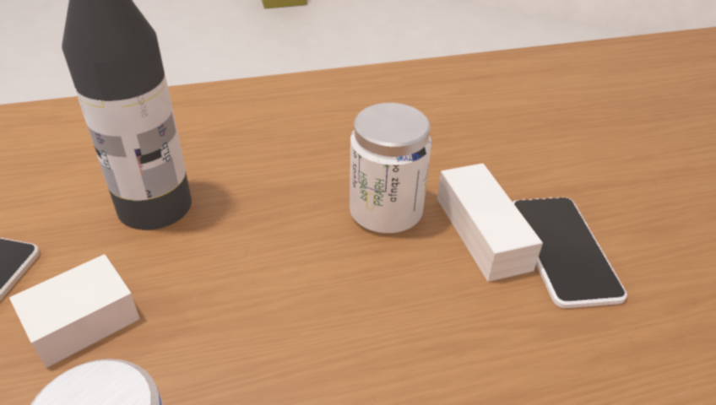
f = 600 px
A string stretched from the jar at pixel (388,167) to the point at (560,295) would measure 0.192 m.
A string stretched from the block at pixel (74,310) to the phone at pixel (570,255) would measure 0.442 m.
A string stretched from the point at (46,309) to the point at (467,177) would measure 0.400 m.
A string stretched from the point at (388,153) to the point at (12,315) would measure 0.355 m.
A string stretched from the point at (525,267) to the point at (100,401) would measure 0.378 m.
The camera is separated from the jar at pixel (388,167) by 0.541 m.
